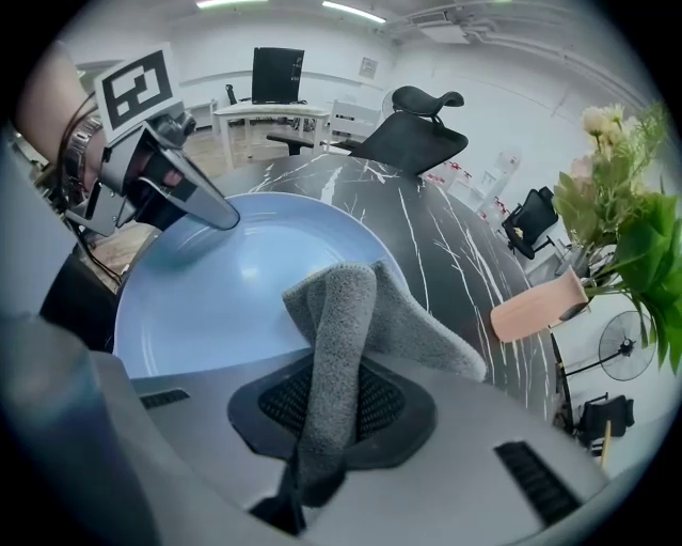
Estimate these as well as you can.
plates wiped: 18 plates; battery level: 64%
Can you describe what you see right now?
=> A gripper holds a grey cloth over a light blue plate on a dark marbled table, with another gripper at the plate's edge, flowers in a pink vase to the right, and an office with desks and chairs behind.
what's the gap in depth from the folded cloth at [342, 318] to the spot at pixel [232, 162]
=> 900mm
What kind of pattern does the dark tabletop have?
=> It has white, marble-like veins running across it.
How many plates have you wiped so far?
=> 18 plates.
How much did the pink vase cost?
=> I can't tell from the picture.
